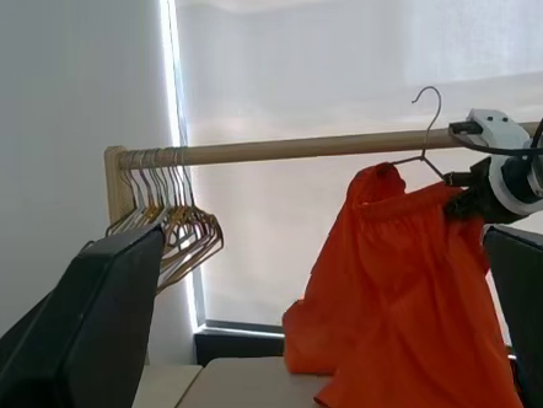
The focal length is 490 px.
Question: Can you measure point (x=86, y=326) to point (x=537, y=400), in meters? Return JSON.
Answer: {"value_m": 0.077}

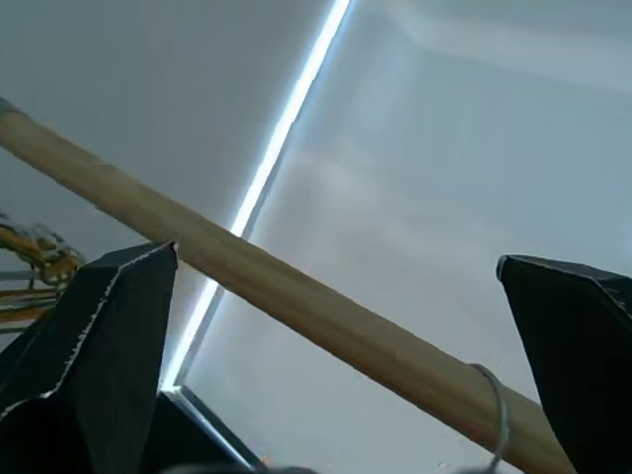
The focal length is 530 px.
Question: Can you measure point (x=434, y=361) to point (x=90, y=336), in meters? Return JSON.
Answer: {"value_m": 0.103}

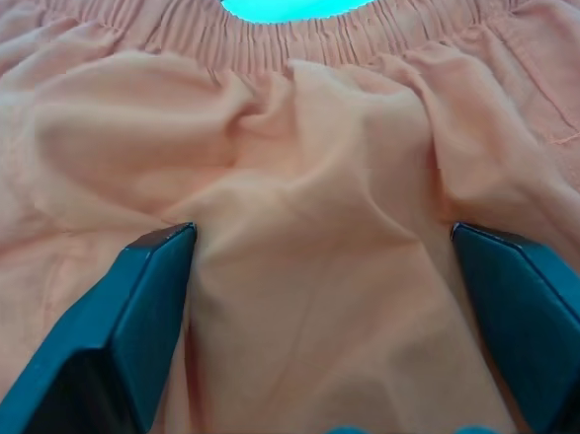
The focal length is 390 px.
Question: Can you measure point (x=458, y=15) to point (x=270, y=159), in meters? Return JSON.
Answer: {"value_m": 0.069}

